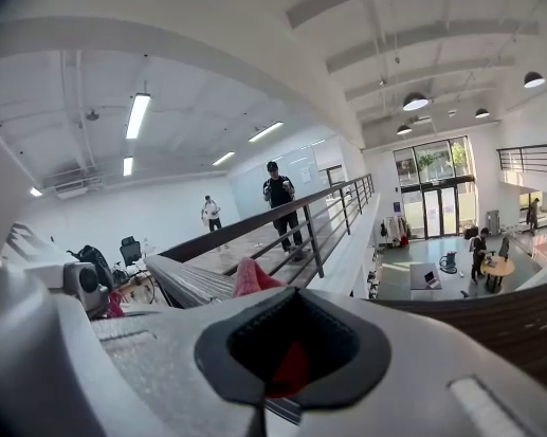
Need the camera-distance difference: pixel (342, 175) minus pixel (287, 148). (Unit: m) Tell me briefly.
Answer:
The camera's distance to pixel (342, 175) is greater than its distance to pixel (287, 148) by 2.04 metres.
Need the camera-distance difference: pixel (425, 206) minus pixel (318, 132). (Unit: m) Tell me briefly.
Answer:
The camera's distance to pixel (425, 206) is greater than its distance to pixel (318, 132) by 0.76 metres.
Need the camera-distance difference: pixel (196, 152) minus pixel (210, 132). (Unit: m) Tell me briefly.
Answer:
The camera's distance to pixel (196, 152) is greater than its distance to pixel (210, 132) by 1.10 metres.
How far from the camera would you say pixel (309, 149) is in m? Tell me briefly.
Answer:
The z-distance from the camera to pixel (309, 149) is 4.36 metres.
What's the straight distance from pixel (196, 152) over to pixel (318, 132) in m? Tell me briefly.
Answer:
Pixel (196, 152) and pixel (318, 132) are 4.52 metres apart.
